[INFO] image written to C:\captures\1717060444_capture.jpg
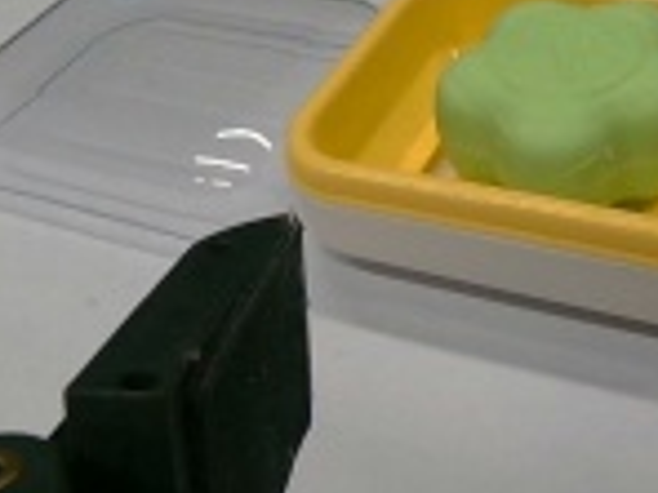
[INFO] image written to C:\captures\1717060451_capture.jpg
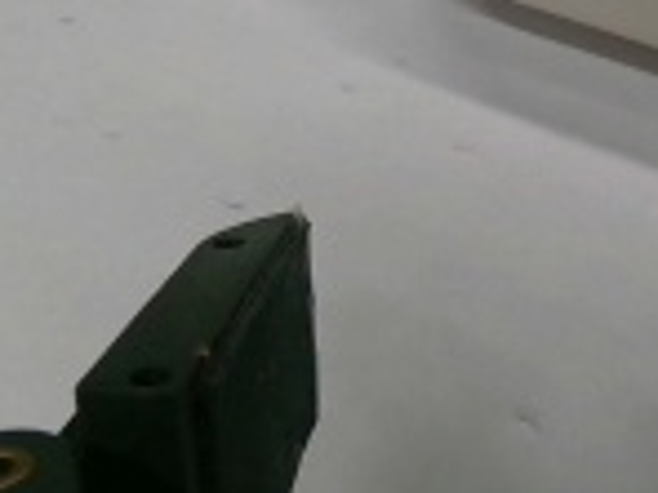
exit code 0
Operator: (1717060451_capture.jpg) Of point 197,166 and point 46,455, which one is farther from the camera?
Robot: Point 197,166.
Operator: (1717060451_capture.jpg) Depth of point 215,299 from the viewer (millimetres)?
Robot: It's roughly 82 mm from the lens.
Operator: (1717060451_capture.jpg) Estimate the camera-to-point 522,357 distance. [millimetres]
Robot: Approximately 126 mm.
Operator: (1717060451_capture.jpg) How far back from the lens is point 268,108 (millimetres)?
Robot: Estimated at 158 mm.
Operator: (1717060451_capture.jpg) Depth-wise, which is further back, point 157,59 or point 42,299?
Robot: Farther: point 157,59
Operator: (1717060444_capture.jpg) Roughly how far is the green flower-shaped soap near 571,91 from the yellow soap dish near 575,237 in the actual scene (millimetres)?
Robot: Best guess: 36 mm.
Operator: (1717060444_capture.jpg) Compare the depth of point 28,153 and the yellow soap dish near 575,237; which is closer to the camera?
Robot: That would be the yellow soap dish near 575,237.
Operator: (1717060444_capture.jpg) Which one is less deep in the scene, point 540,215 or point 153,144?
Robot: Should be point 540,215.
